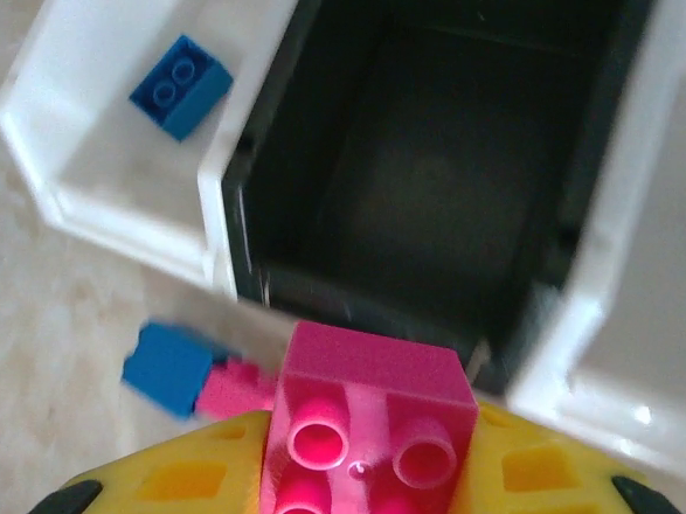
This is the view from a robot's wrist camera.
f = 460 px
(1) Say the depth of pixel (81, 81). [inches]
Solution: That's 8.9 in.
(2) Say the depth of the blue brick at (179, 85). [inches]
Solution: That's 9.8 in.
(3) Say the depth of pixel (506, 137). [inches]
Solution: That's 8.8 in.
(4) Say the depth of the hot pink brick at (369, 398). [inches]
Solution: That's 2.8 in.
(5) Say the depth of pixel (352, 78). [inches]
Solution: That's 8.8 in.
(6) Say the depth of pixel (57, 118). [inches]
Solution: That's 8.7 in.
